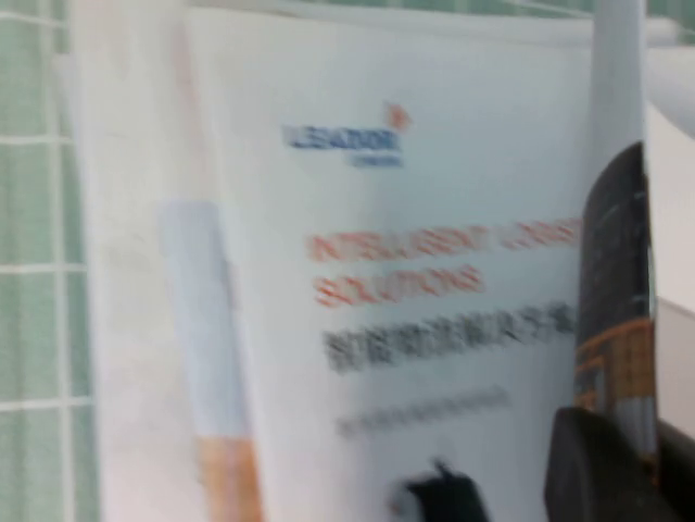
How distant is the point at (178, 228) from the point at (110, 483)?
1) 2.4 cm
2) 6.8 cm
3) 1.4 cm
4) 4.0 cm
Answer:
2)
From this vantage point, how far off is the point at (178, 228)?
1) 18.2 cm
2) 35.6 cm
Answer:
1)
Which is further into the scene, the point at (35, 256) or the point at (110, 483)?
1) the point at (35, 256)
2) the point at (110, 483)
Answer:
1)
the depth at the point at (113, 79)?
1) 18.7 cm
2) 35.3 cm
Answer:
1)
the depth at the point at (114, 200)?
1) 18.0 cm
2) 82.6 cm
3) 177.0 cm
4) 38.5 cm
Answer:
1)
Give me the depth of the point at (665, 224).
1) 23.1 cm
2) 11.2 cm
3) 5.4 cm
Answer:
1)
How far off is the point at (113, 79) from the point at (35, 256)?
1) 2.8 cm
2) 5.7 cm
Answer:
2)
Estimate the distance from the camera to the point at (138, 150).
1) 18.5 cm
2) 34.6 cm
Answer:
1)
